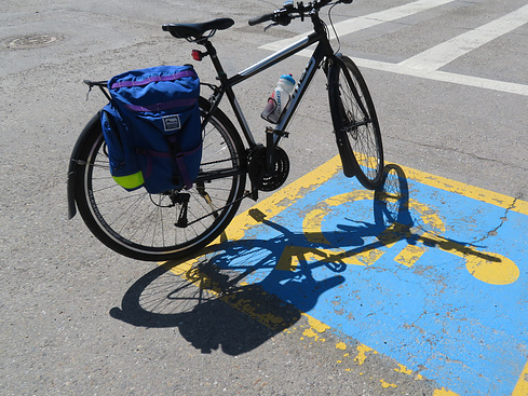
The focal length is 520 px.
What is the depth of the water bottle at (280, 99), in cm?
354.5
